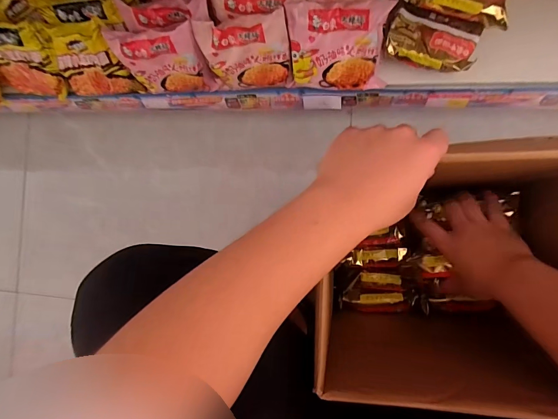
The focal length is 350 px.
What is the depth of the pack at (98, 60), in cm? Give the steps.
Edge pixels: (46, 29), (145, 91)
Real span ≈ 21.0 cm
Span in pixels = √((145 − 46)² + (91 − 29)²) = 117 px
Distance = focal length × real span / span in pixels = 350 × 21.0 / 117 = 62.8 cm
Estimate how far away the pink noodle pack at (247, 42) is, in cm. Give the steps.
Edge pixels: (196, 41), (289, 41)
Real span ≈ 15.3 cm
Span in pixels = 289 − 196 = 93 px
Distance = focal length × real span / span in pixels = 350 × 15.3 / 93 = 57.6 cm
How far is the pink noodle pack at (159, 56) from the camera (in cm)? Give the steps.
Edge pixels: (102, 29), (216, 88)
Real span ≈ 21.9 cm
Span in pixels = √((216 − 102)² + (88 − 29)²) = 128 px
Distance = focal length × real span / span in pixels = 350 × 21.9 / 128 = 59.9 cm
